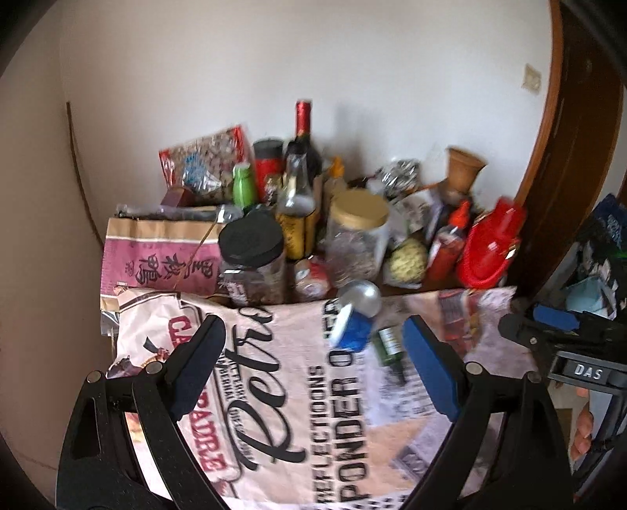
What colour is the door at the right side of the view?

The door is dark brown.

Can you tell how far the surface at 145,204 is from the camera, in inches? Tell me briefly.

It's about 23.6 inches away.

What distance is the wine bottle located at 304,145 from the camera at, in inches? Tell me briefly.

Roughly 13.4 inches.

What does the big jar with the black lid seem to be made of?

It seems to be made of clear glass or clear plastic.

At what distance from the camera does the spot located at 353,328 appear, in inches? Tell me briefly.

Somewhere near 11.9 inches.

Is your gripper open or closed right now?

My gripper is open, with its two fingers spread apart.

